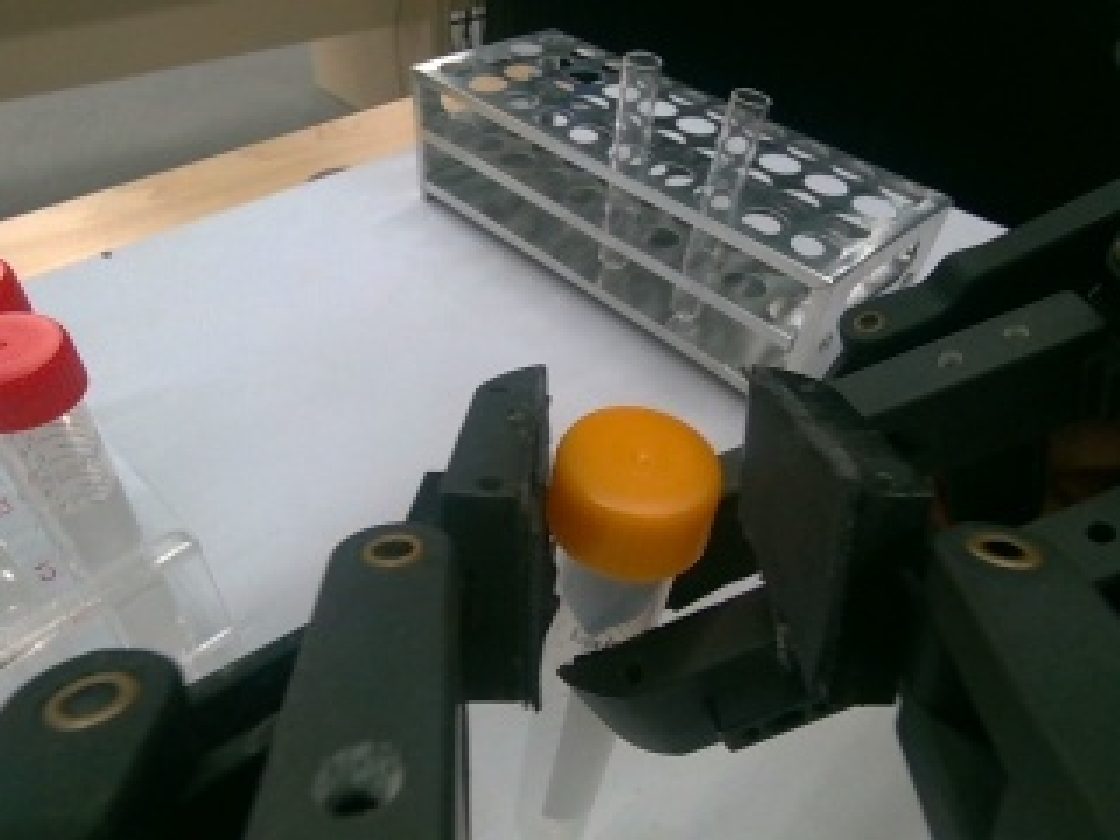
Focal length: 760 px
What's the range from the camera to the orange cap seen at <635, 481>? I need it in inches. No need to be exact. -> 4 inches
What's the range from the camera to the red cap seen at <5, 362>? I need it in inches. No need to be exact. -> 5 inches
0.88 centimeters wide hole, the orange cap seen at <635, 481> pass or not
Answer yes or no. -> no
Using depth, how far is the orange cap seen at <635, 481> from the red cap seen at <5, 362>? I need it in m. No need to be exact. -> 0.11 meters
